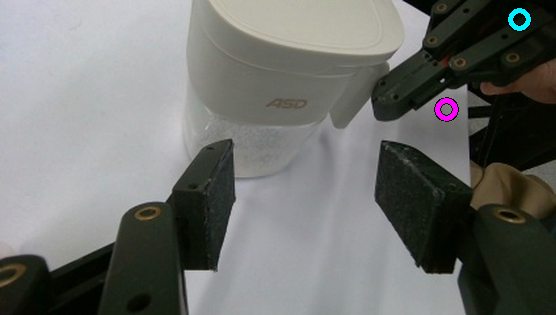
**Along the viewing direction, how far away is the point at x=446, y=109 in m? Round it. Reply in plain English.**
About 0.30 m from the camera.

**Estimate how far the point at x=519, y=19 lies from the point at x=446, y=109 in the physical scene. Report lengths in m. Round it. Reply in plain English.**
About 0.17 m apart.

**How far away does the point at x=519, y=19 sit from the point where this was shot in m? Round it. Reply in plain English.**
0.14 m or so.

